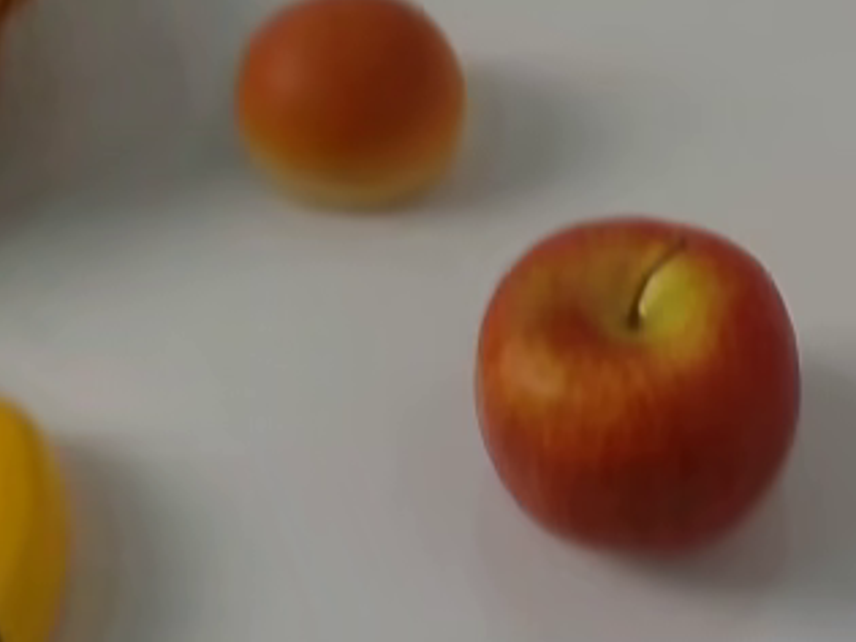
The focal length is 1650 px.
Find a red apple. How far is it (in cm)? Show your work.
Location: (637, 387)
Endpoints: (638, 218), (638, 553)
Size in pixels = 553 − 218 = 335 px
Physical size ≈ 7.9 cm
Distance from the camera = focal length × physical size / size in pixels = 1650 × 7.9 / 335 = 38.9 cm
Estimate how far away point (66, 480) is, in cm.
42.7
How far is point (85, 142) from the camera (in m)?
0.506
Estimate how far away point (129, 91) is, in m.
0.521
